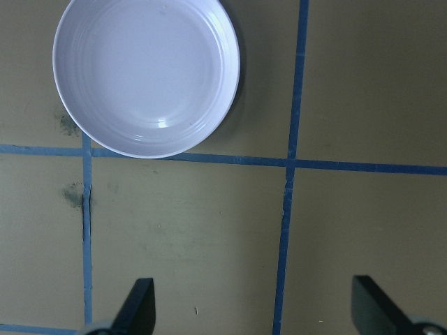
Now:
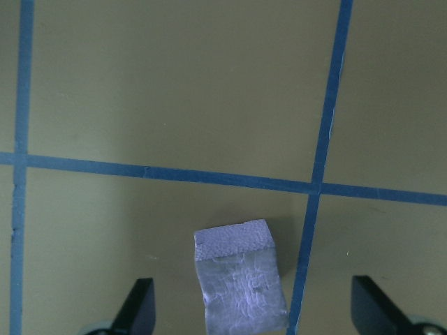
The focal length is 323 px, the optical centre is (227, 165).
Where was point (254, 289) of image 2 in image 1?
out of view
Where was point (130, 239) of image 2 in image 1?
[363, 215]
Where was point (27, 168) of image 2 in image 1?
[295, 168]
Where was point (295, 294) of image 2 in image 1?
out of view
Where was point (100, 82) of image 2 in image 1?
[347, 108]
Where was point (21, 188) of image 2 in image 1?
[290, 182]
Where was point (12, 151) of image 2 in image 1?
[286, 157]
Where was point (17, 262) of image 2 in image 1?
[284, 234]
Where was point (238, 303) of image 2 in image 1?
out of view
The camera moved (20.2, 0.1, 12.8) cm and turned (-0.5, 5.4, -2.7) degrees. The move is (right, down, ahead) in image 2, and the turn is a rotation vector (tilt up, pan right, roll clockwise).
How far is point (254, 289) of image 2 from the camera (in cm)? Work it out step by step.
Match in image 1: out of view, so can't triangulate
Depth: about 21.2 cm
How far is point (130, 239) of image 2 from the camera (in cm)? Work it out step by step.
Match in image 1: (363, 215)
Lens distortion: small
Corrected for the turn = (363, 215) rotated by (0.5, -5.4, 2.7) degrees = (326, 216)
Disparity in x = 326 - 130 = 196 px
Pixels from centre = 326 - 227 = 99 px
Depth = (focal length * move right - pixels from centre * move ahead) / disparity = (323 * 20.2 - 99 * 12.8) / 196 = (6524.6 - 1267.2) / 196 = 5257.4 / 196 = 26.8 cm
